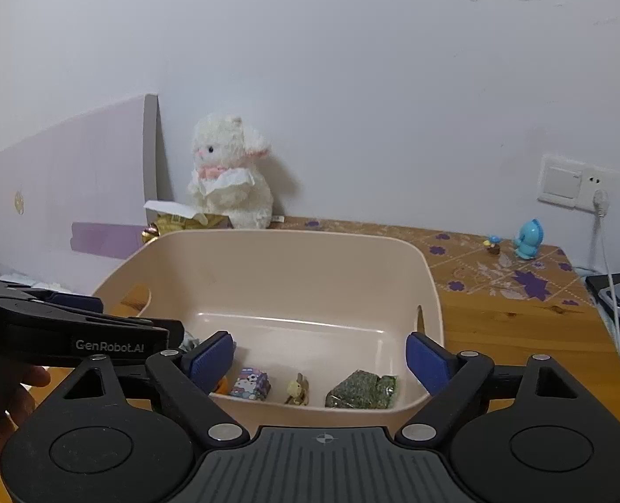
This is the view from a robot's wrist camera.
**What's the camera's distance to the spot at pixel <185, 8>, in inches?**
approx. 19.9 inches

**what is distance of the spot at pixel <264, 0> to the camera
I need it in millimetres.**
approx. 469 millimetres

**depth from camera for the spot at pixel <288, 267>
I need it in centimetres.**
approx. 35.8 centimetres

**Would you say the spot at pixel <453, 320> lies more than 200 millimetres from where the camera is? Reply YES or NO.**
YES

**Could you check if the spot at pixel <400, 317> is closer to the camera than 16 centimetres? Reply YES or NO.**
NO

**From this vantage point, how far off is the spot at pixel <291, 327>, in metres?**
approx. 0.381 metres

